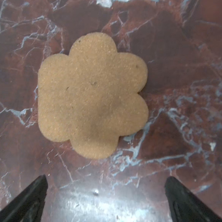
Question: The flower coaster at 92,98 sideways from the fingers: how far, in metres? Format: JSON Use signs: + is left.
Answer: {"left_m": 0.010}

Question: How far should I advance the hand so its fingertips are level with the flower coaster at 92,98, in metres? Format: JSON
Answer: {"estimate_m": 0.060}

